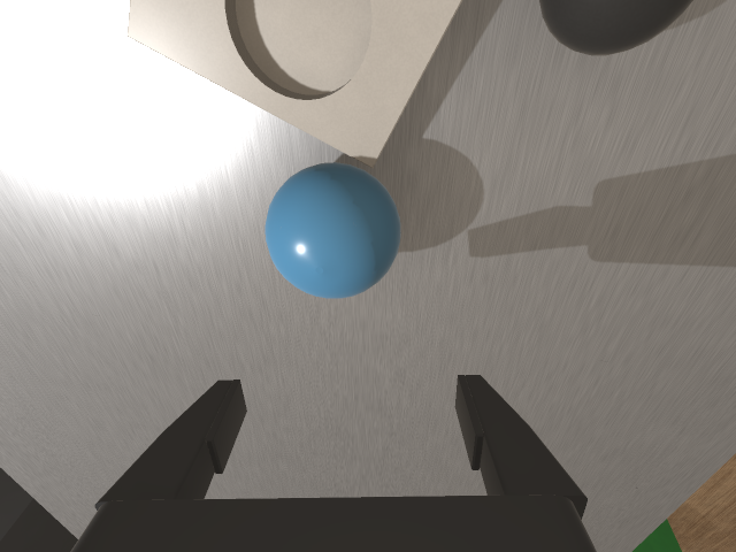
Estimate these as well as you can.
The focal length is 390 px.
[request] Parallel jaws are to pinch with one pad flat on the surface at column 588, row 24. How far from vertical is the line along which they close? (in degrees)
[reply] 49
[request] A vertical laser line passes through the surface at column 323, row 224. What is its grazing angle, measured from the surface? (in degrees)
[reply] 54
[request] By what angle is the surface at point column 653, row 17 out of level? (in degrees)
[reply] 36
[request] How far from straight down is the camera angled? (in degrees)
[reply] 37
